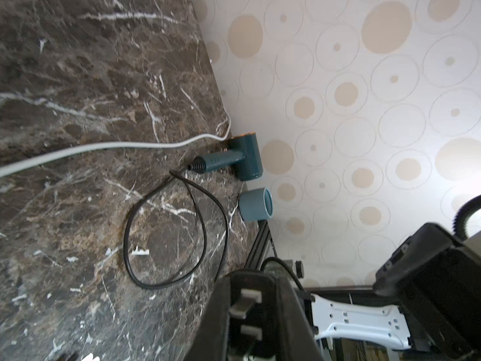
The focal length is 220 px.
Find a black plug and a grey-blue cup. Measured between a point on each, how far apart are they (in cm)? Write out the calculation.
Black plug: at (249, 299), depth ≈ 8.7 cm
Grey-blue cup: at (256, 204), depth ≈ 55.2 cm
Gap across the image ≈ 4.7 cm
Depth gap = 55.2 - 8.7 = 46.5 cm
Distance = sqrt(gap across the image^2 + depth gap^2) = sqrt(4.7^2 + 46.5^2) = 46.7 cm
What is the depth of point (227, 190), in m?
0.527
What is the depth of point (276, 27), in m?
0.588
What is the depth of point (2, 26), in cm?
19.7
